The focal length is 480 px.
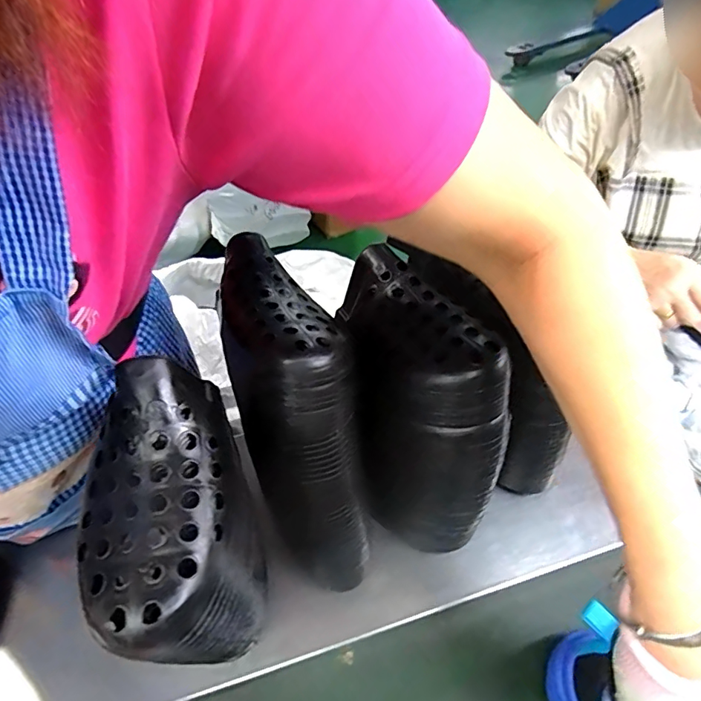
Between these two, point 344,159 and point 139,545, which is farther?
point 139,545

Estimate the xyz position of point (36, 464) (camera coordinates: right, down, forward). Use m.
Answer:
(-0.209, 0.076, 0.318)

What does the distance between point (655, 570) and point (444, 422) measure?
151mm

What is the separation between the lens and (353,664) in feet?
1.37

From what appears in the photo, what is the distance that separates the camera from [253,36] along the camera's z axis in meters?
0.15

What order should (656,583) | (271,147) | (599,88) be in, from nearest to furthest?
(271,147) → (656,583) → (599,88)

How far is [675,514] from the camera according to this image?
0.23 m

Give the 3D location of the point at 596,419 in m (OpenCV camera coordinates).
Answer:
(0.127, 0.035, 0.245)

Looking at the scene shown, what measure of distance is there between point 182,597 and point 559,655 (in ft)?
1.06

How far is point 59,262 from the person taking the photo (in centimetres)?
17.4

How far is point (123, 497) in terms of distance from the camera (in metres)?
0.25

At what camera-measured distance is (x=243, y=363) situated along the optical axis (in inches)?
13.04

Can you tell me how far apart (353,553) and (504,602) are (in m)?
0.16

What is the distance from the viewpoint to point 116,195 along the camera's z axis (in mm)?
189

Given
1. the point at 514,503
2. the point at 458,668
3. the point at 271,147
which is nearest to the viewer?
the point at 271,147

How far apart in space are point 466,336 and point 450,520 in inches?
6.83

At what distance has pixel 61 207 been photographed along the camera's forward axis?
0.16 m

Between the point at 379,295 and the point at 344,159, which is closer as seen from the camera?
the point at 344,159

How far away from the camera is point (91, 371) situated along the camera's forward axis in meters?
0.25

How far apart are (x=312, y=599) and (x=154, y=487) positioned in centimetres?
25.5

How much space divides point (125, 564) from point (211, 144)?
0.657ft

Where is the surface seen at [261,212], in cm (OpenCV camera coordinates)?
(-30.6, -47.4, 162.9)

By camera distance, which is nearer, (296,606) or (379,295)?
(379,295)
